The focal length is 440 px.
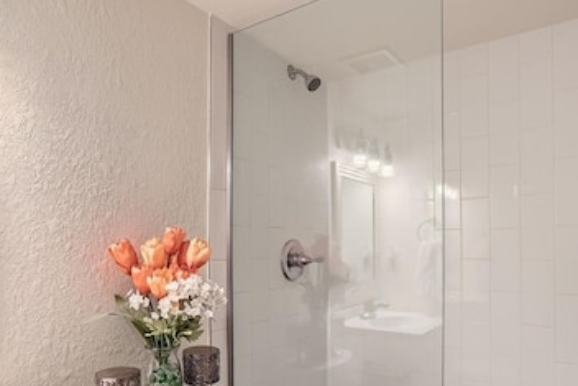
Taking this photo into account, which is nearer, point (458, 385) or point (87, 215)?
point (87, 215)

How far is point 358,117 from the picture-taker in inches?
67.5

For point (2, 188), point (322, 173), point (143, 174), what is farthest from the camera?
point (322, 173)

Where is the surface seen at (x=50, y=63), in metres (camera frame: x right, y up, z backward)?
(-0.68, 0.36, -1.28)

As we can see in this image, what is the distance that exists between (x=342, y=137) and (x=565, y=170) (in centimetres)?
98

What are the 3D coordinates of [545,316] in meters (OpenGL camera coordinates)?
(1.10, -0.54, -1.87)

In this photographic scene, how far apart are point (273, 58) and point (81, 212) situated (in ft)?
3.38

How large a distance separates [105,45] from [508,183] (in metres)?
1.72

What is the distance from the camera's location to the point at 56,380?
3.88ft

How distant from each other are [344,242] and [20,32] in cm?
124

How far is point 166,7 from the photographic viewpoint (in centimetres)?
167

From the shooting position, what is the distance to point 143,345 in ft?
4.70

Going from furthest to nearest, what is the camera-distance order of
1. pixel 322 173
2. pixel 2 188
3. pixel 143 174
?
pixel 322 173 > pixel 143 174 > pixel 2 188

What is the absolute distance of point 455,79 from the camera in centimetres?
219

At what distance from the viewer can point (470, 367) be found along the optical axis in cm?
199

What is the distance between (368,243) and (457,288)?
0.68m

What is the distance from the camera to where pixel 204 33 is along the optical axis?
183 cm

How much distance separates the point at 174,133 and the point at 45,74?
48cm

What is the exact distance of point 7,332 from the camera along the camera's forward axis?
3.61ft

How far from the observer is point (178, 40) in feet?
5.58

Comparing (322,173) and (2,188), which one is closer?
(2,188)

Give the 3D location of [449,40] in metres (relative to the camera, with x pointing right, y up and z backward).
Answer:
(0.73, 0.68, -2.12)

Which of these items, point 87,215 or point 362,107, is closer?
point 87,215
